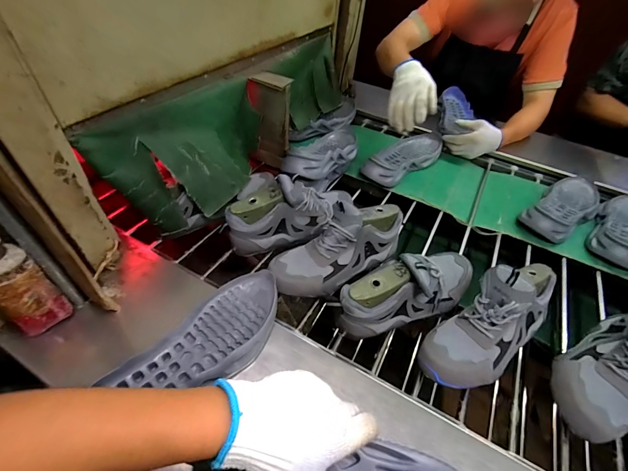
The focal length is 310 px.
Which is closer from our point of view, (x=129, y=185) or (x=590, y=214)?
(x=129, y=185)

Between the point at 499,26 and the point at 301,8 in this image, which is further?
the point at 499,26

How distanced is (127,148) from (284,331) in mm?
403

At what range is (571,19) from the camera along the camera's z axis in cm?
88.3

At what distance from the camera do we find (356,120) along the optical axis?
42.65 inches

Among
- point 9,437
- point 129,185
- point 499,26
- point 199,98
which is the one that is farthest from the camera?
point 499,26

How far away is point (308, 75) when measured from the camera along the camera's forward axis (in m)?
0.91

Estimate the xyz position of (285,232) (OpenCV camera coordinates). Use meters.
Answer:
(-0.059, -0.007, 0.626)

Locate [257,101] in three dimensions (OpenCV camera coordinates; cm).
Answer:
(-13.5, -31.7, 73.0)

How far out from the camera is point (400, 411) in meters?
0.43

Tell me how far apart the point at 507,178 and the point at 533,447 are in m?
0.73

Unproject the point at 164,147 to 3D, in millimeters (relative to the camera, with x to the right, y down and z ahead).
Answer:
(-268, -158, 554)

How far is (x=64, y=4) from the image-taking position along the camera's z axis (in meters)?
0.37

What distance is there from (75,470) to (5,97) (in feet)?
1.23

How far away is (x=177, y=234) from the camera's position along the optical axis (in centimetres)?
63.6

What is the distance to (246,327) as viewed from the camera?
1.592 ft

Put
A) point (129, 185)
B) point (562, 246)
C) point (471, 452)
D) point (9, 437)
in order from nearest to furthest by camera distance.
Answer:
1. point (9, 437)
2. point (471, 452)
3. point (129, 185)
4. point (562, 246)

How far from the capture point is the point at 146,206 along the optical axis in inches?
22.32

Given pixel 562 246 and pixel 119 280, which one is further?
pixel 562 246

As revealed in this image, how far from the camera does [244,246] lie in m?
0.62

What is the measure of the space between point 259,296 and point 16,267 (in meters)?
0.32

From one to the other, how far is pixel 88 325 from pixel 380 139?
87.3 cm

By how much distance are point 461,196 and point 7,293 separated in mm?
926
